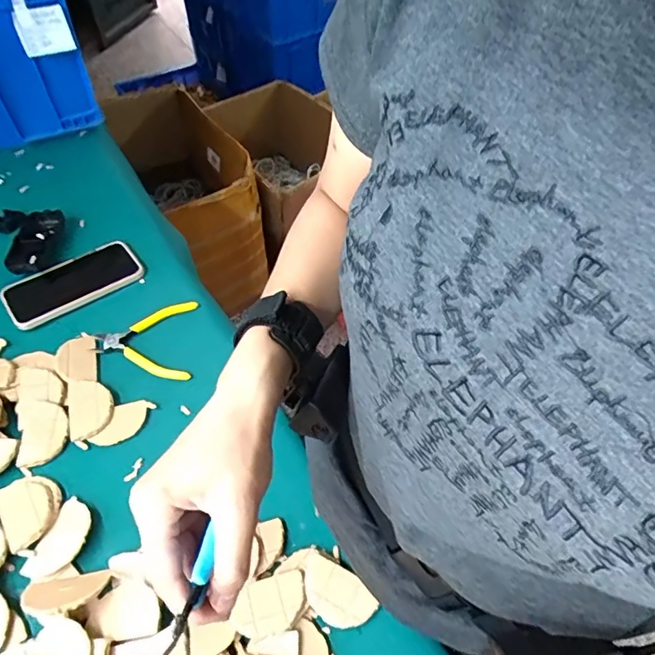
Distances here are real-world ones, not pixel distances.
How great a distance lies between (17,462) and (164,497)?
0.334 meters

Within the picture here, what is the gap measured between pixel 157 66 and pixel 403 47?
2172mm

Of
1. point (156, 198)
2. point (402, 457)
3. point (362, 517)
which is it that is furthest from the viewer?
point (156, 198)

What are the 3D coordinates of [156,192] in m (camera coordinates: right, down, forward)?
(-0.527, -0.416, 1.527)

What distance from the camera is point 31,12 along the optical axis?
2.178ft

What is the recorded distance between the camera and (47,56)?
0.698 m

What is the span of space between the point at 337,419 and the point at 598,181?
0.231 meters

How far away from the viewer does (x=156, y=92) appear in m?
1.387

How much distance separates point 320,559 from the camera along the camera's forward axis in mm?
452

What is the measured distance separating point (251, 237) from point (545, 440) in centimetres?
120.0

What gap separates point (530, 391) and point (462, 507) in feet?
0.277

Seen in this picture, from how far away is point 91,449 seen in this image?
51.3cm

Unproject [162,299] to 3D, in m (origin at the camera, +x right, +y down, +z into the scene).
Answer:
(-0.211, -0.036, 0.632)

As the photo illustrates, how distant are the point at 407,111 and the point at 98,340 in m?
0.507

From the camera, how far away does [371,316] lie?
224 millimetres

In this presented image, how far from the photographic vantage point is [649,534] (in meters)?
0.157

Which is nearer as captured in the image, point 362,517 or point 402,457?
point 402,457

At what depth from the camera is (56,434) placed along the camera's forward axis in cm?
51.3

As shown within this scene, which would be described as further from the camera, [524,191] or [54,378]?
[54,378]

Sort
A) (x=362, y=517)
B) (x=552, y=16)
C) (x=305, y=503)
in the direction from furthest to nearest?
1. (x=305, y=503)
2. (x=362, y=517)
3. (x=552, y=16)

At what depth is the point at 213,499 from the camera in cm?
25.2

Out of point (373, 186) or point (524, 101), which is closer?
point (524, 101)

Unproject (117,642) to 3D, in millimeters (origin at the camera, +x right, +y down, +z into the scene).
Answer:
(-170, 255, 402)
